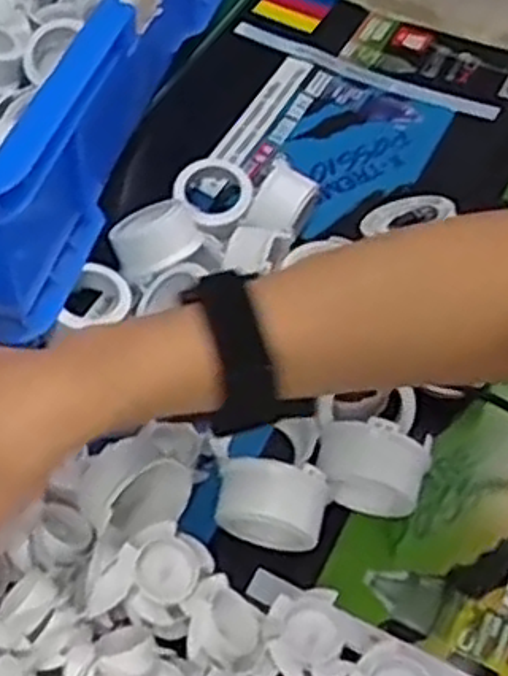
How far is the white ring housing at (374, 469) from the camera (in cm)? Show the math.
Edge pixels: (317, 465), (429, 465)
Actual span ≈ 5.3 cm
Span in the image = 429 − 317 = 112 px
Focal length ≈ 920 px
Distance from the camera = focal length × actual span / span in the image = 920 × 5.3 / 112 = 43.5 cm
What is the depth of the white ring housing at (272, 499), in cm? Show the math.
Edge pixels: (217, 503), (328, 503)
Actual span ≈ 5.1 cm
Span in the image = 328 − 217 = 111 px
Distance from the camera = focal length × actual span / span in the image = 920 × 5.1 / 111 = 42.3 cm
